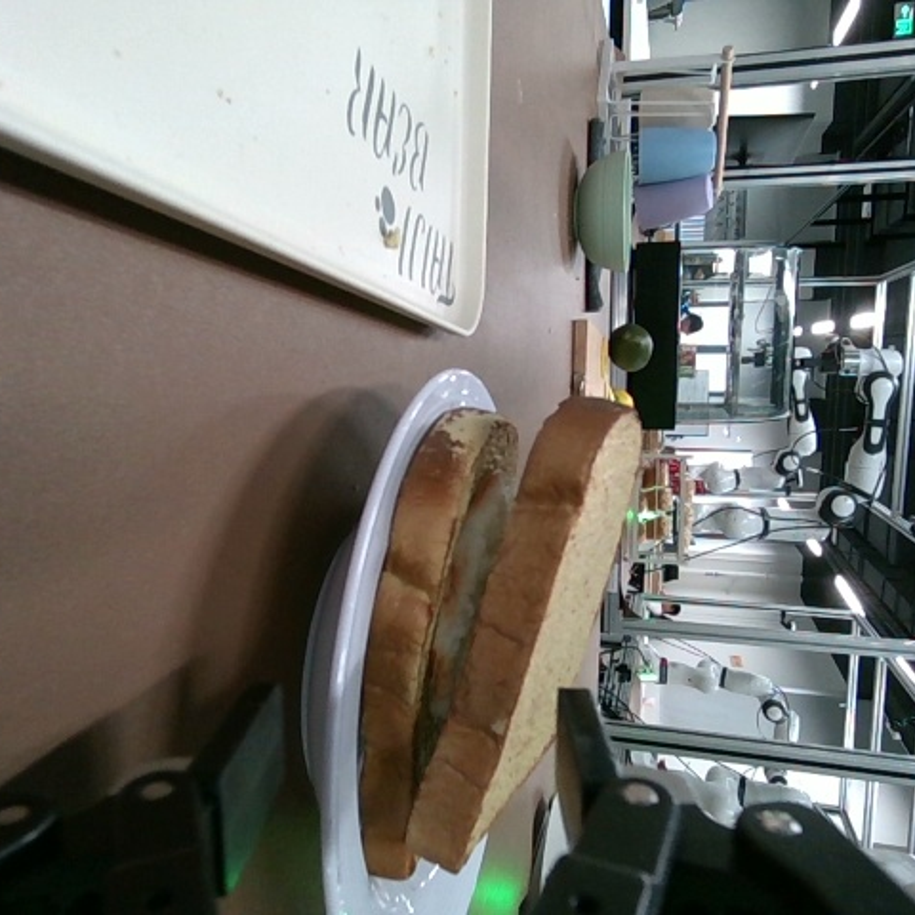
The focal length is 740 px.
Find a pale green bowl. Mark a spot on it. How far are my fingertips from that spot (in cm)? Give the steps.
Where the fingertips would meet: at (419, 745), depth ≈ 16.4 cm
Pale green bowl: at (605, 189), depth ≈ 78.8 cm
Forward = object depth - fingertip depth = 78.8 - 16.4 = 62.4 cm
Right of the fingertips ≈ 16.0 cm
Down from the fingertips ≈ -35.8 cm
Straight-line distance = √(forward² + right² + down²) = √(62.4² + 16.0² + (-35.8)²) = 73.7 cm
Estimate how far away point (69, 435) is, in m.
0.14
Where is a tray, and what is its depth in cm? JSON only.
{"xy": [309, 132], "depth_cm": 21.6}
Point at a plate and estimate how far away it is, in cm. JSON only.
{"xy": [338, 677], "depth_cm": 17.3}
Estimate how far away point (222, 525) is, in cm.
18.5
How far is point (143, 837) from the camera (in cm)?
10.0
